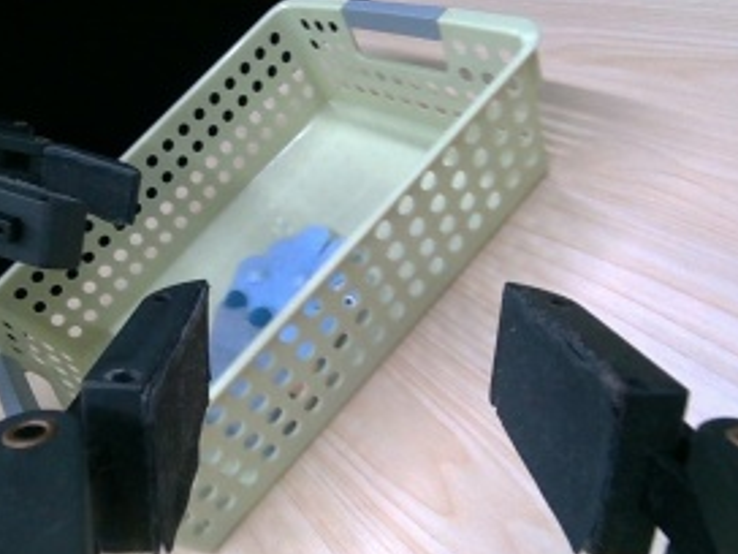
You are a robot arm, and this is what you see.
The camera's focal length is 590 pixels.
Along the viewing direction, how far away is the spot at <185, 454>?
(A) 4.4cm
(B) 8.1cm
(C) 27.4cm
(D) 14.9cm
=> (B)
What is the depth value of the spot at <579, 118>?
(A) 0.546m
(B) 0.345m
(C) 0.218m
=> (B)
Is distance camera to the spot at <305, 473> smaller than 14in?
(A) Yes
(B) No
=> (A)
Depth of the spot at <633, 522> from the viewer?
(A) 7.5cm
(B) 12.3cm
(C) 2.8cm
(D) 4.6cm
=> (A)
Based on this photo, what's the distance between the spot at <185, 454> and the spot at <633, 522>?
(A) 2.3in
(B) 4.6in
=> (A)
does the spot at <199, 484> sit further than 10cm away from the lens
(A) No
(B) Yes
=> (B)
